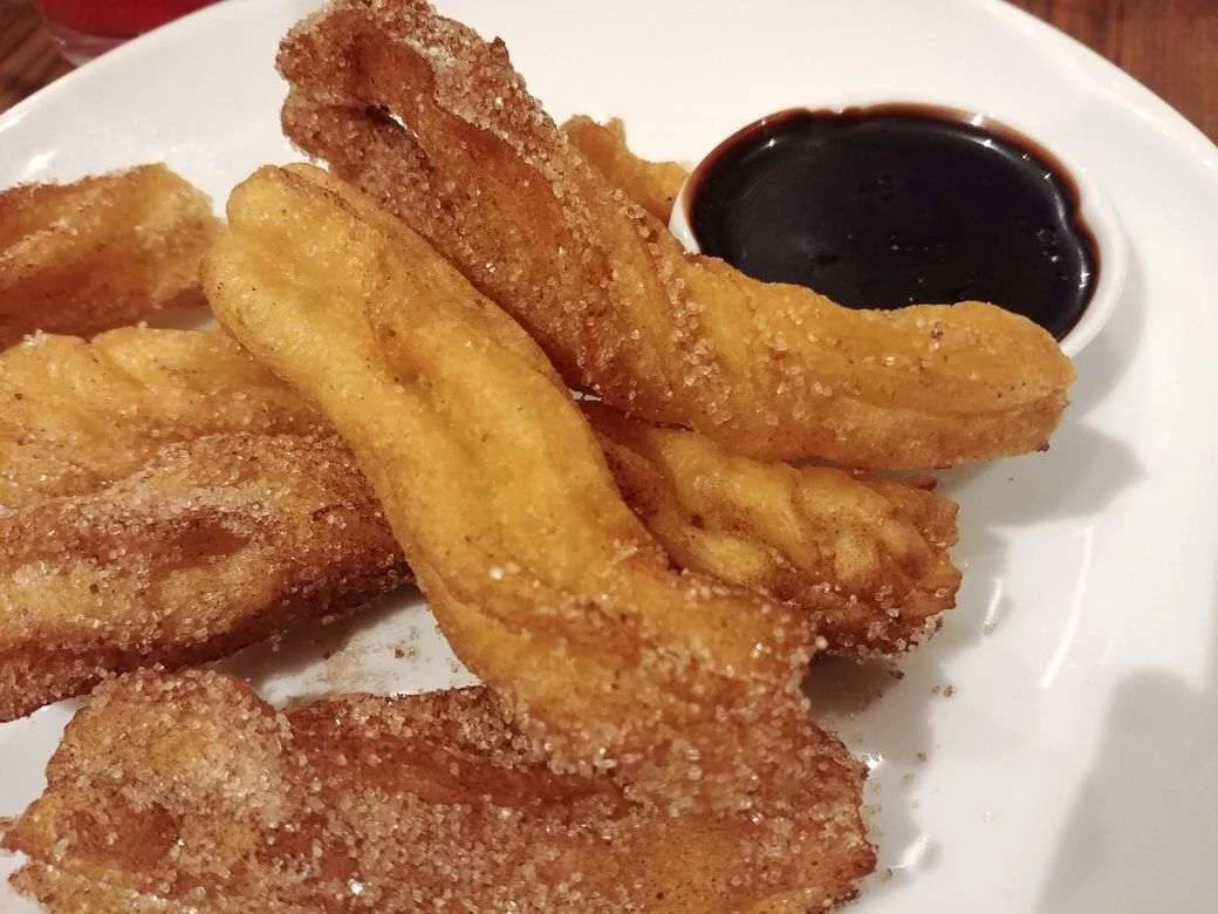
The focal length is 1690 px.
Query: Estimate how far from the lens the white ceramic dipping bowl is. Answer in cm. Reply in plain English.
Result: Roughly 28 cm.
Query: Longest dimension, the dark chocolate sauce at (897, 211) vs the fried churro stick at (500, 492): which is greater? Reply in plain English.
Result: my pick is the fried churro stick
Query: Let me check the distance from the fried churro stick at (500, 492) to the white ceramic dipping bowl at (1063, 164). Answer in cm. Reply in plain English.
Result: About 13 cm apart.
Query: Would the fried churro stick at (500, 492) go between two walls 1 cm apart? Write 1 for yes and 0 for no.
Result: 0
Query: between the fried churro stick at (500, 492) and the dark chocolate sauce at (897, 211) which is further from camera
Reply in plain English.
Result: The dark chocolate sauce is deeper.
